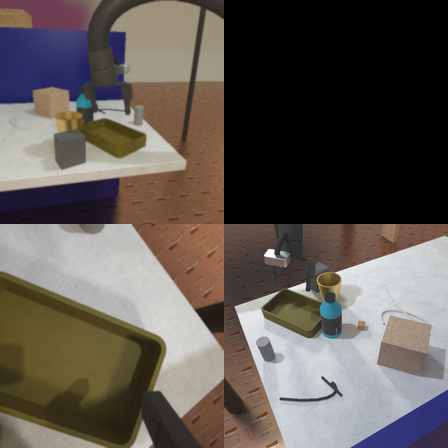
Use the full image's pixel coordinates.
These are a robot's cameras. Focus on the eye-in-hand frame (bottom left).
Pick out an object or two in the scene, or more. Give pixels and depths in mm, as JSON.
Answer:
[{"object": "tray", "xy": [53, 361], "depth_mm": 194}]

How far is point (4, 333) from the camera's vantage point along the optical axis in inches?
7.20

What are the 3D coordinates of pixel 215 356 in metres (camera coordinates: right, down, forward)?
(0.137, 0.027, 0.244)

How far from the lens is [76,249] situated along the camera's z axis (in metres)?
0.207

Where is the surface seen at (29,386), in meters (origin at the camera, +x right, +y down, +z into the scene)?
(-0.095, 0.059, 0.187)

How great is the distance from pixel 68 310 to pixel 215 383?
216 mm

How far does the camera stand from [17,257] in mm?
192

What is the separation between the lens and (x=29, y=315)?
190 mm

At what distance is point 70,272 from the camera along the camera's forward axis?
20.5 centimetres

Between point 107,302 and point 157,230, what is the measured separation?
0.977 m

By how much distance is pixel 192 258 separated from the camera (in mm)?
1023

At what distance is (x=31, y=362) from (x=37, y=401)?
45mm

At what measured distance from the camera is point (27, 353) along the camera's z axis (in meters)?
0.188

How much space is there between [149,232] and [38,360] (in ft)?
3.380

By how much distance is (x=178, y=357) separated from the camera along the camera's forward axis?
0.232m
